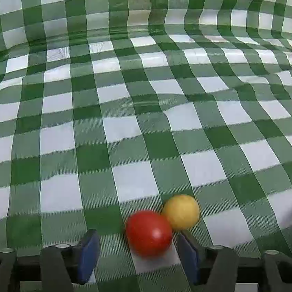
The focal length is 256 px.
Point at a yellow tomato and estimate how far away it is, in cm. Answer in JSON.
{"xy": [181, 212], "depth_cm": 18.2}
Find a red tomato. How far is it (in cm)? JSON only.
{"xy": [149, 233], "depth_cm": 16.8}
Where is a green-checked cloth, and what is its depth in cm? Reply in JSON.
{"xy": [113, 116], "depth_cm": 25.4}
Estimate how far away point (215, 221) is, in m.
0.196
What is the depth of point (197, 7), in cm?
34.9
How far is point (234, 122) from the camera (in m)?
0.255
